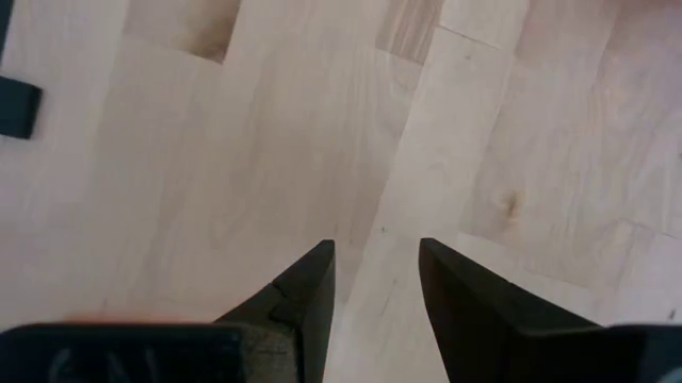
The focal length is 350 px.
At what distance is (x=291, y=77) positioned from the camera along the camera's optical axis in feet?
0.55

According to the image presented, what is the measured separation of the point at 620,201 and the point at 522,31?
113mm

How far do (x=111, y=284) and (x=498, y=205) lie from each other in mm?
206

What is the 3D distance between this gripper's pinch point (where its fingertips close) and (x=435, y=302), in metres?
0.03

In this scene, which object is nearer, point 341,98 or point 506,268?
point 341,98

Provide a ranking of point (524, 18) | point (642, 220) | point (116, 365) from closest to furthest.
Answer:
point (116, 365) → point (524, 18) → point (642, 220)

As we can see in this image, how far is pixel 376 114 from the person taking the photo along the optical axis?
17.5 centimetres

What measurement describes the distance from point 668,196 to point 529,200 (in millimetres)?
89

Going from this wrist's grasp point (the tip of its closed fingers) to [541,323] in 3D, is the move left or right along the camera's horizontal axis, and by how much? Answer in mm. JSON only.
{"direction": "right", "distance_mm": 23}

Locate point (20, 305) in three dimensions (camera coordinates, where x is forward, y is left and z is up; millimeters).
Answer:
(168, 158, -55)

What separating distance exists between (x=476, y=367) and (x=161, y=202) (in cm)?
15.6

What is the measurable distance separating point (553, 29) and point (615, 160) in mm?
82

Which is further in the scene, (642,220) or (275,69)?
(642,220)

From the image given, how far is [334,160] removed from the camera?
0.577ft

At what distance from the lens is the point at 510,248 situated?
7.60 inches

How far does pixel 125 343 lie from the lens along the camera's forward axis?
0.04 m

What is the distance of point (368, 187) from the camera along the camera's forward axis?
0.18m

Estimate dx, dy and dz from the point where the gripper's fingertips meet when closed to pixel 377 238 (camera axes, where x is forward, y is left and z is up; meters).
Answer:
(0.074, -0.008, -0.006)

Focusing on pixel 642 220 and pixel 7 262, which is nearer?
pixel 7 262

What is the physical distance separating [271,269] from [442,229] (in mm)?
94

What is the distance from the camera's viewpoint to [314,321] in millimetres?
70

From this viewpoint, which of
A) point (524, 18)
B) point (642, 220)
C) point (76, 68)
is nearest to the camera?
point (76, 68)

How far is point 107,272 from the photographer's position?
6.70 inches

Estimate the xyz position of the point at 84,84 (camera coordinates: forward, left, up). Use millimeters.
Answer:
(159, 120, 51)

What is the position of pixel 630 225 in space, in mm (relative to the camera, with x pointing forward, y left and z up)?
(200, -169, -18)

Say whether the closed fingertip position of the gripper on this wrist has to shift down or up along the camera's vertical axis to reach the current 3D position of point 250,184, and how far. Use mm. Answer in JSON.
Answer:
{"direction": "up", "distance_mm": 23}

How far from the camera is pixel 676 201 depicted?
0.20 m
